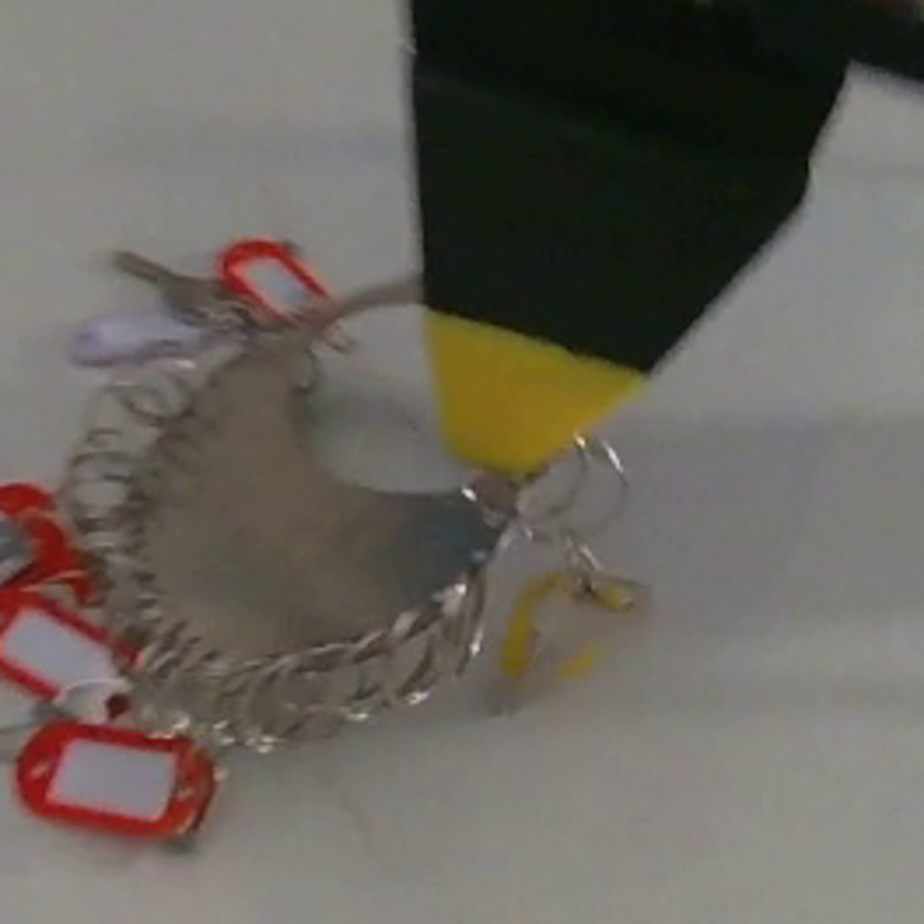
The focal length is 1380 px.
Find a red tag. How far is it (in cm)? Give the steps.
Pixel: (113, 782)
Edge pixels: (20, 761), (212, 799)
Apparent span = √((212 − 20)² + (799 − 761)²) = 196 px
Real span ≈ 4.5 cm
Depth = focal length × real span / apparent span = 1380 × 4.5 / 196 = 31.7 cm
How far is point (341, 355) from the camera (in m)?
0.399
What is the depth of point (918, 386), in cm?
38.3
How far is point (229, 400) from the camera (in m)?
0.382
